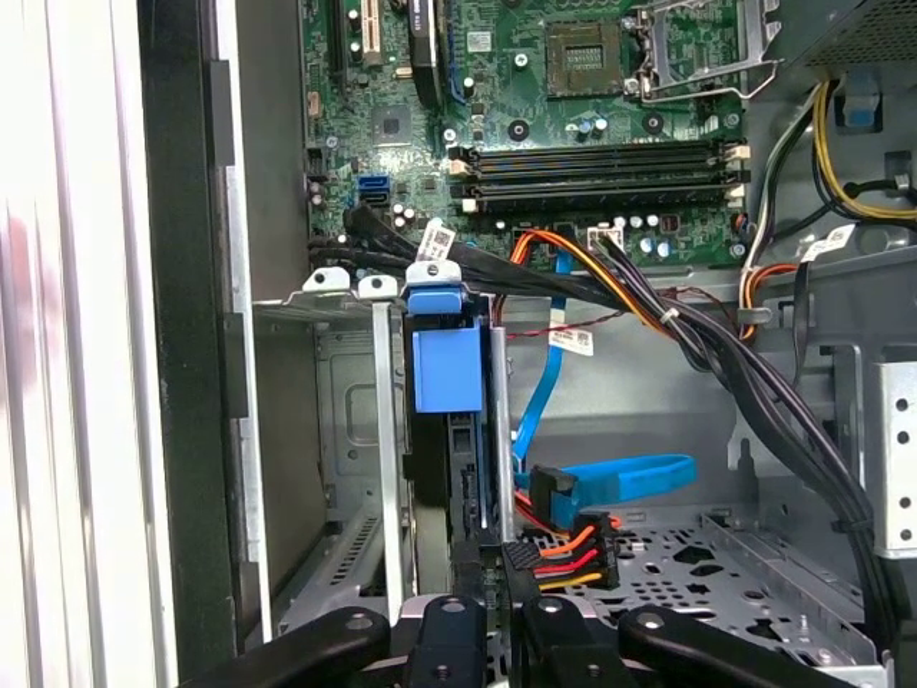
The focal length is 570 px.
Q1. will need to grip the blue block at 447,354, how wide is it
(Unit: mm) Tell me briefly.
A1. For the blue block at 447,354, the width is 21mm.

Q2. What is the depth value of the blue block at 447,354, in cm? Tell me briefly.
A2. The range from the camera to the blue block at 447,354 is 18.0cm.

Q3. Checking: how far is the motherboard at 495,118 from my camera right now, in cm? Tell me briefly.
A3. The z-distance from the camera to the motherboard at 495,118 is 31.9cm.

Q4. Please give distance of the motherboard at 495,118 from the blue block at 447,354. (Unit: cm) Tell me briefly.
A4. The distance of the motherboard at 495,118 from the blue block at 447,354 is about 19.3cm.

